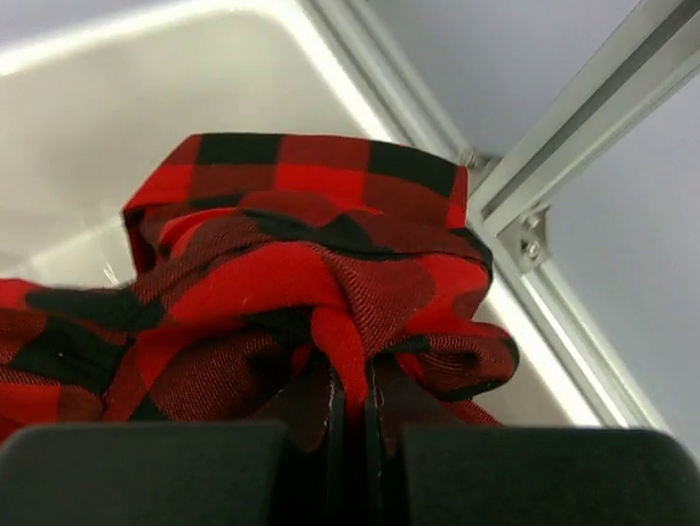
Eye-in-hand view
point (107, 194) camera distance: 13 inches
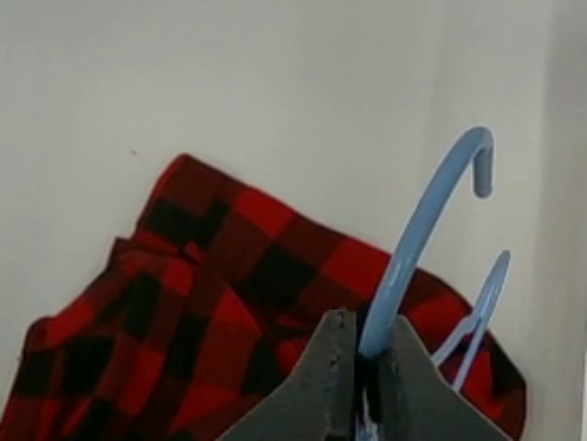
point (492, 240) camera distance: 22 inches
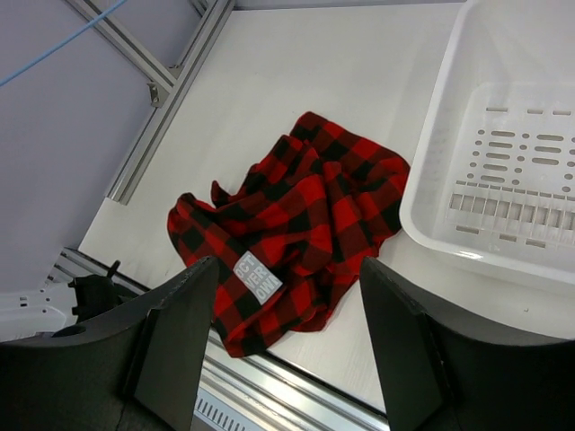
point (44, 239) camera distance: 31 inches
